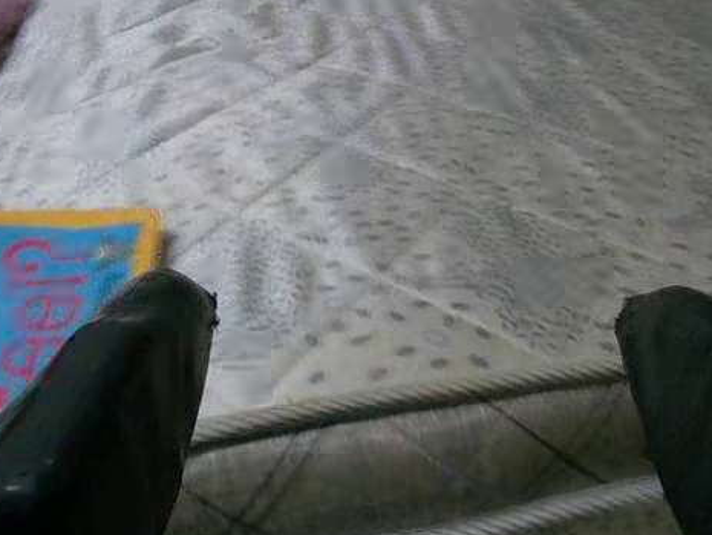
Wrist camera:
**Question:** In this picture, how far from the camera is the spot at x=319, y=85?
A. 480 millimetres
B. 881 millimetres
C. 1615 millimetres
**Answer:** A. 480 millimetres

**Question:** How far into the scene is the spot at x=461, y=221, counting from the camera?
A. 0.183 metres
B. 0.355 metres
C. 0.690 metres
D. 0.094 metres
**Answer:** B. 0.355 metres

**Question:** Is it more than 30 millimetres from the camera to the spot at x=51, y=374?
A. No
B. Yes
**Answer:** B. Yes

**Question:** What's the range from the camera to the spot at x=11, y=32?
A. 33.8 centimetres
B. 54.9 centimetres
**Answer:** B. 54.9 centimetres

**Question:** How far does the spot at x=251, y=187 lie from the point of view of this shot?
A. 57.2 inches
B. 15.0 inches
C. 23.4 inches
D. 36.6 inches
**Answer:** B. 15.0 inches

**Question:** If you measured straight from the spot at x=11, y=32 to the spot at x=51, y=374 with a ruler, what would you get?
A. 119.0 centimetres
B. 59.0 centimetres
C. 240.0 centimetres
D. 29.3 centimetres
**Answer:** B. 59.0 centimetres

